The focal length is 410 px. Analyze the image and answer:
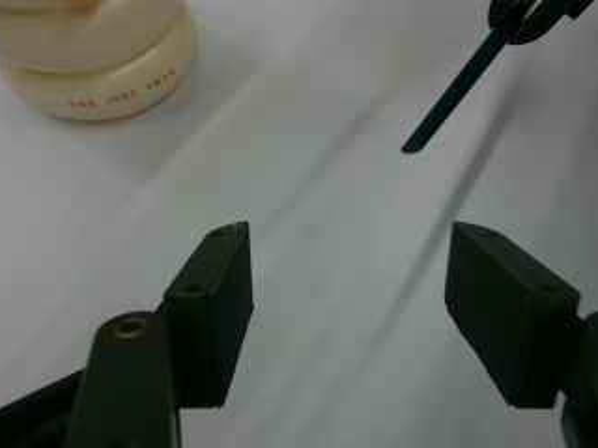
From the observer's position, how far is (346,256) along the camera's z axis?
190mm

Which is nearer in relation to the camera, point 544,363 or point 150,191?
point 544,363

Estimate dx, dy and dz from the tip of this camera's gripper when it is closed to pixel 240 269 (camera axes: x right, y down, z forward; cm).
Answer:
(-2.8, 0.3, -2.0)

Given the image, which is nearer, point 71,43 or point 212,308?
point 212,308

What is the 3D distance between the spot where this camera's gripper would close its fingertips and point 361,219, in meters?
0.09

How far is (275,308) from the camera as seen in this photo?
0.18 metres

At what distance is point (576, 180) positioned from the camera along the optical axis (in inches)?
8.28

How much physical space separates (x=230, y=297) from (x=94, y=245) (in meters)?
0.14

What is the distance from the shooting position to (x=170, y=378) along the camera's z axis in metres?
0.06

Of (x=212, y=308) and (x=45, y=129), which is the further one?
(x=45, y=129)

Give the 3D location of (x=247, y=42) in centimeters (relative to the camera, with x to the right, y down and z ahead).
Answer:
(-3.2, -11.3, 25.2)

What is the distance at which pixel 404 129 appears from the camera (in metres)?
0.22

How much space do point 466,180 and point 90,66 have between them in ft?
0.62

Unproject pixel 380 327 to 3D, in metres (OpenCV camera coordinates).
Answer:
(0.036, 0.045, 0.176)

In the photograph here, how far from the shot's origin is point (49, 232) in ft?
0.64

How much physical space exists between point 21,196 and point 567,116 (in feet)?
0.98

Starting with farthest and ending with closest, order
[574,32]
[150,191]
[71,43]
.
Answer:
[574,32] > [150,191] > [71,43]

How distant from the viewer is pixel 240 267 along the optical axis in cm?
9.3

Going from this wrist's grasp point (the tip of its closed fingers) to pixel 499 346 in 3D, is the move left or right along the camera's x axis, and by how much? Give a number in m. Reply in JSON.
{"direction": "right", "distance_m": 0.026}

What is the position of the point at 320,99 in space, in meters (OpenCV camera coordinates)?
(0.013, -0.071, 0.232)

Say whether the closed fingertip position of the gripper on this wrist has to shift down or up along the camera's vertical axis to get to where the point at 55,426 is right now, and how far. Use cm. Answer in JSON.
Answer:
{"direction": "down", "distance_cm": 2.4}

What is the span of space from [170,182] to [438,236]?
0.445 ft

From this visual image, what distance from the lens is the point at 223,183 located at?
0.679 feet

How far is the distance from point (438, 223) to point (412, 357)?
6.7 centimetres

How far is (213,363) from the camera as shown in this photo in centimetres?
7.3

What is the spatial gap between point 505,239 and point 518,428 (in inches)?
4.41

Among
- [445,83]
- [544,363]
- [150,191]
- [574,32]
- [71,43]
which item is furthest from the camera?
[574,32]
